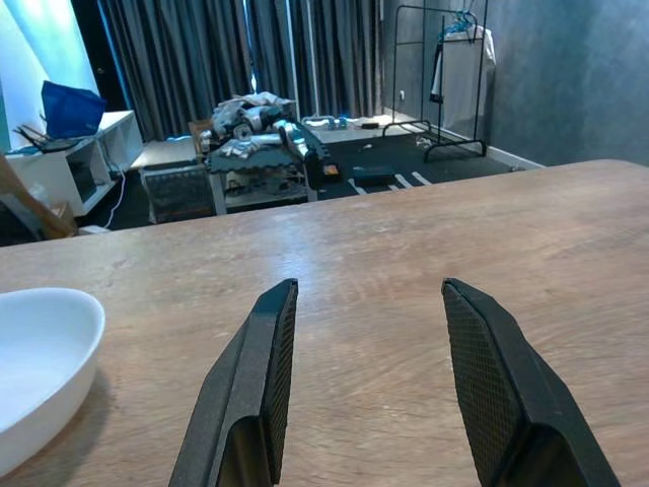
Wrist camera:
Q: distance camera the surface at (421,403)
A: about 24 cm
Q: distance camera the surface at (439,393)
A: about 24 cm
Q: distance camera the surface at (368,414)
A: about 23 cm
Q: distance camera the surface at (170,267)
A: about 42 cm
